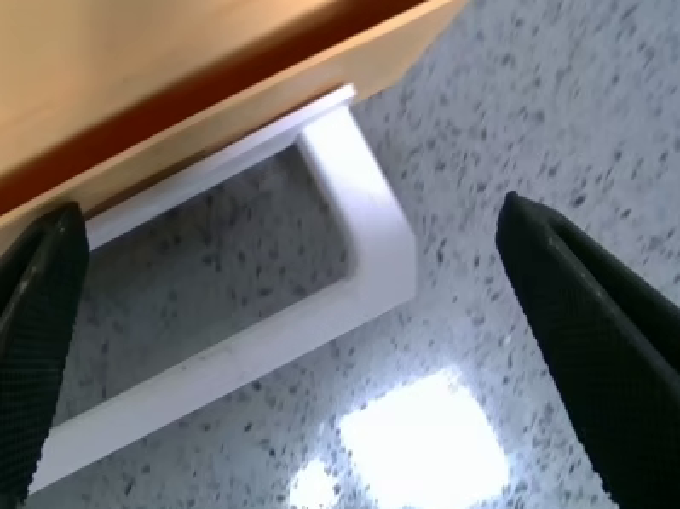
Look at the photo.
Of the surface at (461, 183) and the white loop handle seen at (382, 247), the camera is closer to the white loop handle seen at (382, 247).
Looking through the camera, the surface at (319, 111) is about 13.5 centimeters away.
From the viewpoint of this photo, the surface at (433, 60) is 19.2 centimeters away.
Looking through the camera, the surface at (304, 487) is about 18.7 centimeters away.
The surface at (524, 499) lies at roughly 19.6 centimeters from the camera.
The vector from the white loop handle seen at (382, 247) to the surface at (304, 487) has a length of 9.2 centimeters.
